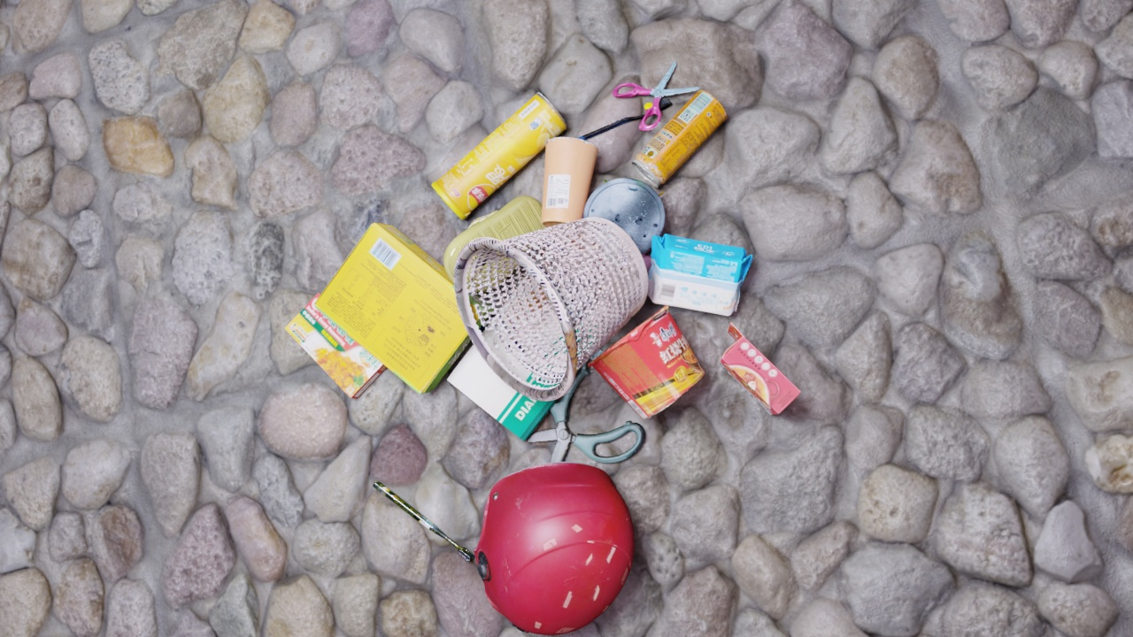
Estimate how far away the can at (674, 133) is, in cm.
118.1
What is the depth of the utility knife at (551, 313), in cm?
119.6
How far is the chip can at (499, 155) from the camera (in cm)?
121.2
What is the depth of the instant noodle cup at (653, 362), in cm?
111.3
